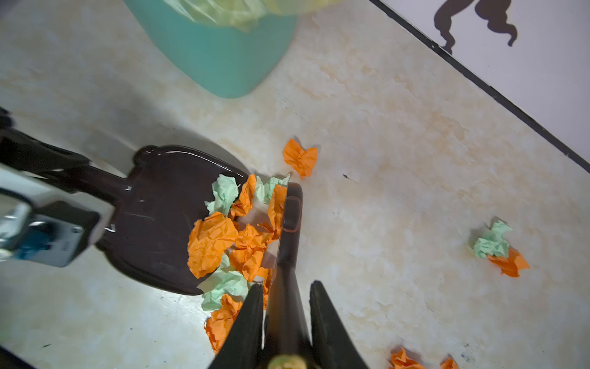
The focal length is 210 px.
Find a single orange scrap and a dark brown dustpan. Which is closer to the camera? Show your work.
Single orange scrap: pixel (300, 157), depth ≈ 32.3 cm
Dark brown dustpan: pixel (153, 217), depth ≈ 27.3 cm
Depths: 27.3 < 32.3
Closer: dark brown dustpan
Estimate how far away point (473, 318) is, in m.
0.34
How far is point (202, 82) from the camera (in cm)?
29.0
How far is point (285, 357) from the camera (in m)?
0.06
